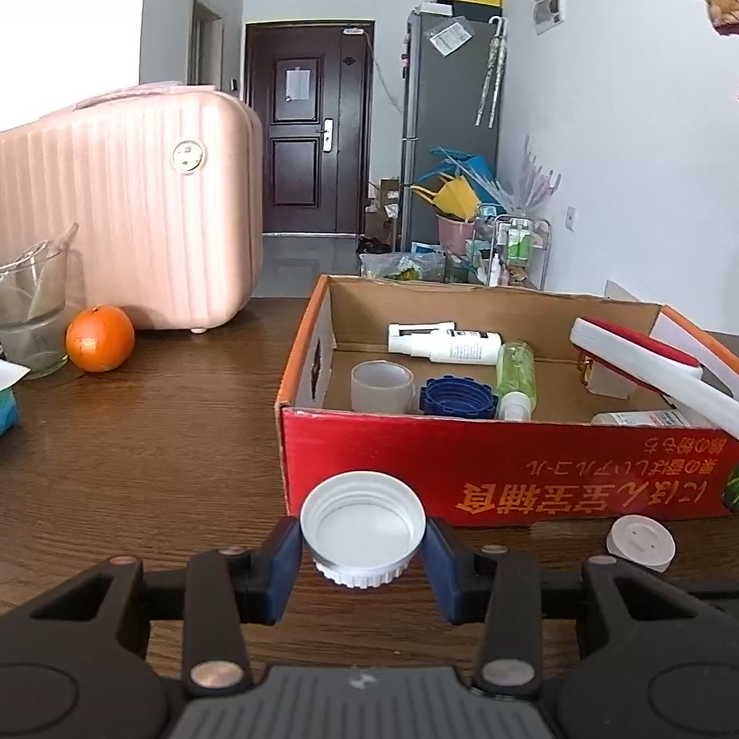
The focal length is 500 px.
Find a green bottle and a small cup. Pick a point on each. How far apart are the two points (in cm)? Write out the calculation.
Green bottle: pixel (517, 385), depth ≈ 34.2 cm
Small cup: pixel (384, 388), depth ≈ 33.8 cm
Gap in the image plane ≈ 9.5 cm
Depth gap = 34.2 - 33.8 = 0.4 cm
Straight-line distance = √(gap in the image plane² + depth gap²) = √(9.5² + 0.4²) = 9.5 cm
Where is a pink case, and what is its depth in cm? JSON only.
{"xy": [158, 171], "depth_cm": 37.8}
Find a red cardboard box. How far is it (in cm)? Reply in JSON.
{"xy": [476, 472], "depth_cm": 23.5}
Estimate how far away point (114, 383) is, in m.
0.39
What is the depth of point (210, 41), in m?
3.05
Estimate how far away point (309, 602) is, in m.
0.21
